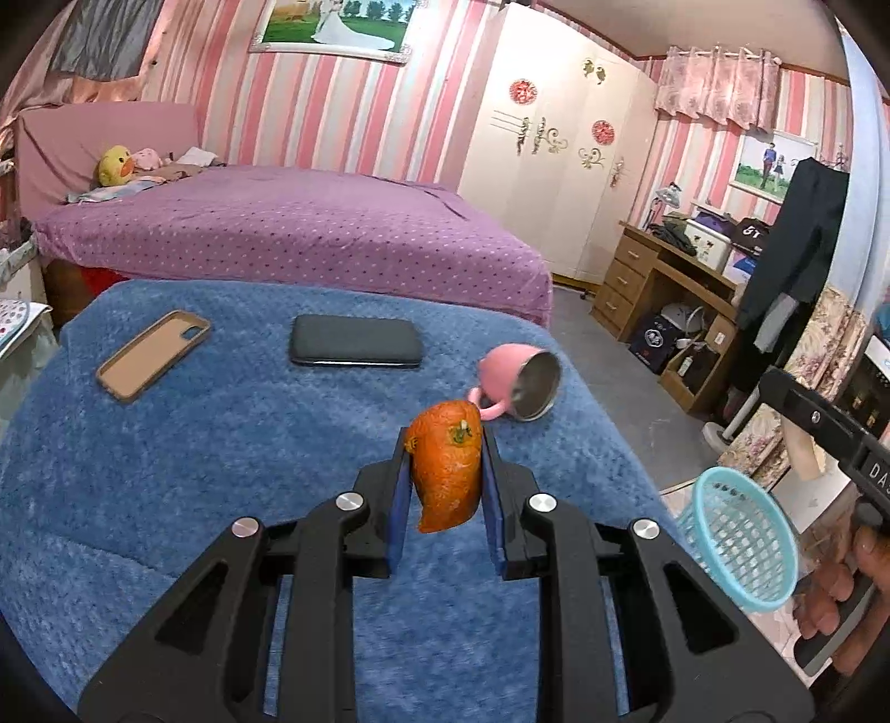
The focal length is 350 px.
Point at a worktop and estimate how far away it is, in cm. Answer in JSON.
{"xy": [167, 473], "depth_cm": 19.1}
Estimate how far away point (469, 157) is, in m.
2.066
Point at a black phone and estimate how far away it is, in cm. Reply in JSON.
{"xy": [356, 341], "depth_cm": 38.4}
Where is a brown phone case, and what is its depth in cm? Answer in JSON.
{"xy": [153, 353], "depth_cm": 27.4}
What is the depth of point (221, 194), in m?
1.040
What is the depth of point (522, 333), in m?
0.511
